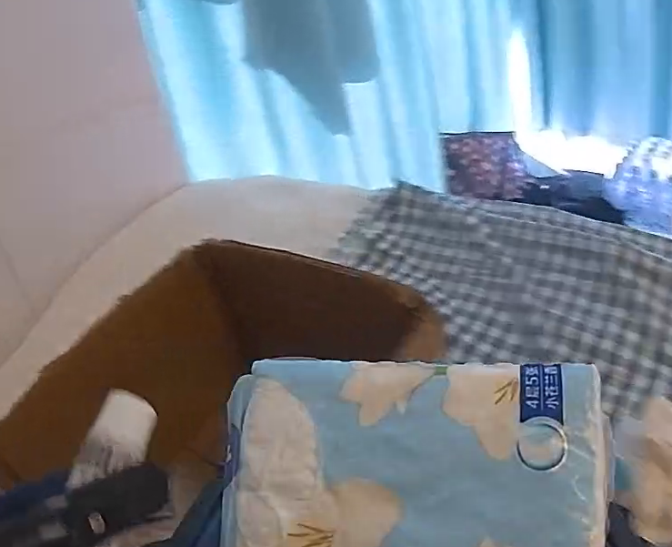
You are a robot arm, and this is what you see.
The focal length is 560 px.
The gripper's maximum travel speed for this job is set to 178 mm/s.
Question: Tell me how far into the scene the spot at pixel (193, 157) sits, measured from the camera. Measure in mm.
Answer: approx. 1023 mm

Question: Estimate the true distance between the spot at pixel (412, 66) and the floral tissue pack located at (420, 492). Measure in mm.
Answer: approx. 1447 mm

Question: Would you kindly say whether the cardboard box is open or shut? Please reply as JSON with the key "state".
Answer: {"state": "open"}

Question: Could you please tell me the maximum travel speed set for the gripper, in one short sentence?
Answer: The gripper's maximum travel speed is set to 178 mm/s.

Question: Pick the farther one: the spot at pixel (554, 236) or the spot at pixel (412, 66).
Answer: the spot at pixel (412, 66)

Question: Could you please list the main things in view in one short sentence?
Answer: I can see a blue floral pack, a cardboard box, a checkered cloth and light blue curtains.

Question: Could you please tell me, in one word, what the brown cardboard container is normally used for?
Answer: Storage

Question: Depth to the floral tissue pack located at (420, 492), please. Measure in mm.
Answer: approx. 90 mm

